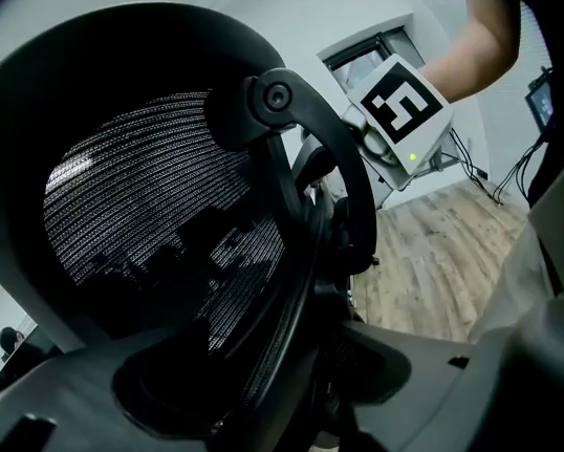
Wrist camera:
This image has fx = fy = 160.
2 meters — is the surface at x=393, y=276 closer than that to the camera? yes
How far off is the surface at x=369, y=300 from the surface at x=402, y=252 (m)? 0.53 meters
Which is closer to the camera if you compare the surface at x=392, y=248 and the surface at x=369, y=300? the surface at x=369, y=300
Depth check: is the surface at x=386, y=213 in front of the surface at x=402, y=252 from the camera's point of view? no
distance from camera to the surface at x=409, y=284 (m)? 0.97 meters
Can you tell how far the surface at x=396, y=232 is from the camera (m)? 1.42 meters
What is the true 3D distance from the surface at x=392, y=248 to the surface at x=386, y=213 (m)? 0.58 meters
